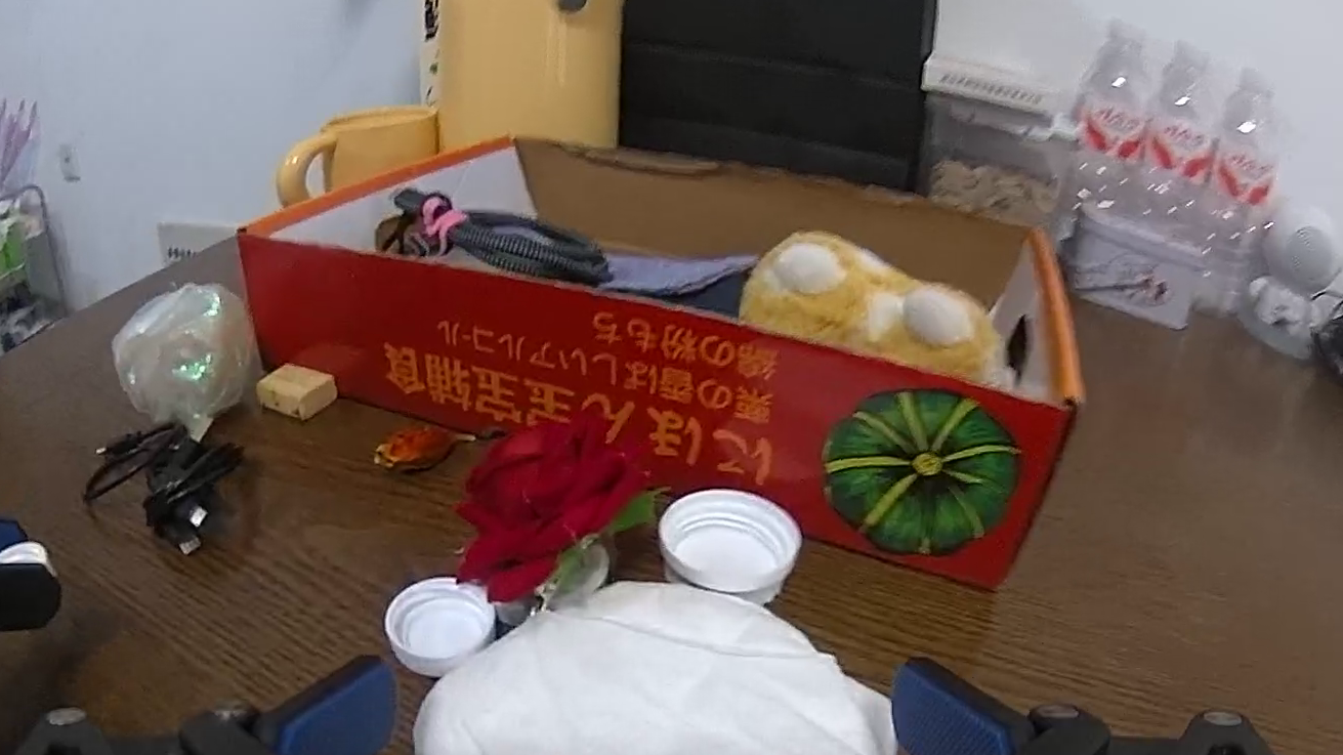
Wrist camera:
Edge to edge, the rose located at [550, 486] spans 0.05 meters.
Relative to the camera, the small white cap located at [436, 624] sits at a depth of 0.20 meters.
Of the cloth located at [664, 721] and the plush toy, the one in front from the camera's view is the cloth.
